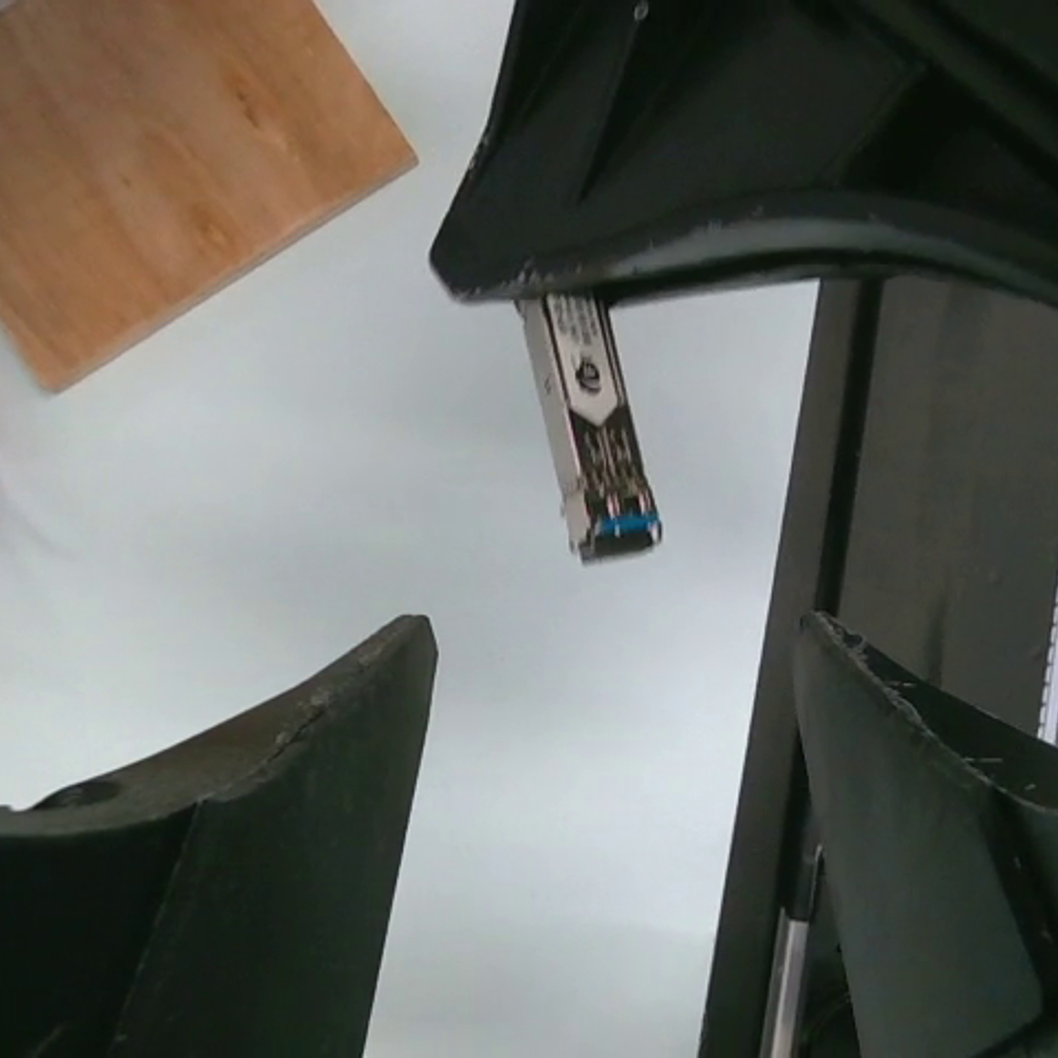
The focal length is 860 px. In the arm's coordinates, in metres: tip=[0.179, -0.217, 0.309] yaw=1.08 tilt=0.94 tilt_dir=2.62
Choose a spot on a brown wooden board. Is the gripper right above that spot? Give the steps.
Brown wooden board: at (117, 153)
Where the gripper would land: (596, 604)
Offset right in the picture: about -0.237 m
Offset up in the picture: about 0.227 m
Picture right, in the arm's axes = (cos(yaw), sin(yaw)) = (cos(1.08), sin(1.08)) = (0.471, 0.882)
Picture up, in the arm's axes = (-sin(yaw), cos(yaw)) = (-0.882, 0.471)
Move = offset right * picture right + offset up * picture up = -0.237 * (0.471, 0.882) + 0.227 * (-0.882, 0.471) = (-0.312, -0.102) m
Target = tip + move = (0.179, -0.217) + (-0.312, -0.102) = (-0.133, -0.319) m
Length of the move = sqrt((-0.312)^2 + (-0.102)^2) = 0.328 m
Lined up (within 0.02 m)? 0.328 >= 0.02, so no
